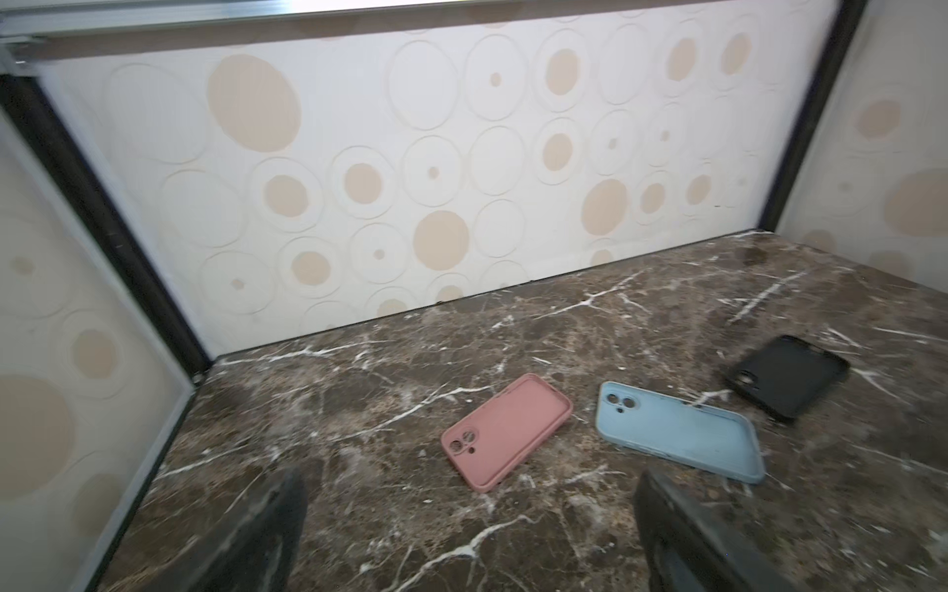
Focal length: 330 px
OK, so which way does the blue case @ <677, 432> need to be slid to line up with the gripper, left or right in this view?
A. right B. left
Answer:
B. left
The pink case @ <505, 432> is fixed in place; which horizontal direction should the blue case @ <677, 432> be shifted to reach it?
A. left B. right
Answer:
A. left
